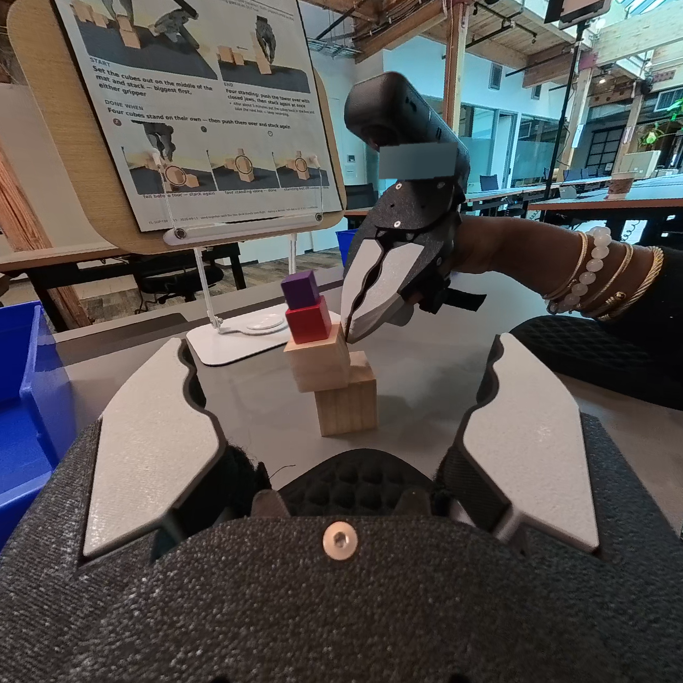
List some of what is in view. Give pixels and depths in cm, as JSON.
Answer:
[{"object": "grey table", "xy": [425, 369], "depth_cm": 32.5}, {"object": "instruction sheet", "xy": [199, 111], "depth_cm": 33.9}, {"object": "red cube", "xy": [308, 319], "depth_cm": 19.8}, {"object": "purple cube", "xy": [300, 289], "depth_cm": 19.2}, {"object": "large wooden cube", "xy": [347, 410], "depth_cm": 23.6}, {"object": "blue bin", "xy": [22, 388], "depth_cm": 15.5}]

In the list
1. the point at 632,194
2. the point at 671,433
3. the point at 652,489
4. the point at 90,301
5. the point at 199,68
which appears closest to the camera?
the point at 652,489

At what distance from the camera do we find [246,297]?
65.7cm

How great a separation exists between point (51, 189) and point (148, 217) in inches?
192.05

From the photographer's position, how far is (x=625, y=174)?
4.349 feet

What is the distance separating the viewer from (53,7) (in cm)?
26.5

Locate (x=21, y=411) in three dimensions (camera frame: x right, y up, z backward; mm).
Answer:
(-351, -76, -315)

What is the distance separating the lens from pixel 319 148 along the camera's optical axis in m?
0.433

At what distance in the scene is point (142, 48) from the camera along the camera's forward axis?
0.305 m

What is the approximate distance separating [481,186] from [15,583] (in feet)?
17.982

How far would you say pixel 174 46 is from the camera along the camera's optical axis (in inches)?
12.63

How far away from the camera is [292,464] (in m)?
0.222

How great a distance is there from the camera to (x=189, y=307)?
2.049ft

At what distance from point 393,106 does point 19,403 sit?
478mm

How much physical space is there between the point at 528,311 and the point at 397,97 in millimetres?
395

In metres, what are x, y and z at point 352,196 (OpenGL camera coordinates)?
(0.117, 1.561, -3.085)

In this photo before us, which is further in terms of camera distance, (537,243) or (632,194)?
(632,194)

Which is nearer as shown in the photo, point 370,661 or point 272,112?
point 370,661
